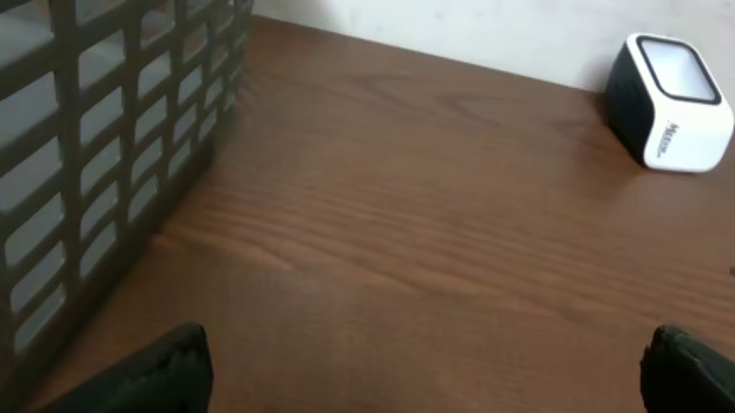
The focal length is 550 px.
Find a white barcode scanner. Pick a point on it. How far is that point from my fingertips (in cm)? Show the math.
Where the fingertips would meet: at (418, 355), depth ~ 9.5 cm
White barcode scanner: at (668, 110), depth ~ 47.9 cm
Forward = object depth - fingertip depth = 47.9 - 9.5 = 38.4 cm
Right of the fingertips ~ 21.5 cm
Down from the fingertips ~ -7.9 cm
Straight-line distance = sqrt(forward**2 + right**2 + down**2) = sqrt(38.4**2 + 21.5**2 + (-7.9)**2) = 44.7 cm
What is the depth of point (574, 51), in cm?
60.4
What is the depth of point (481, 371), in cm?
28.9
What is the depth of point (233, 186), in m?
0.363
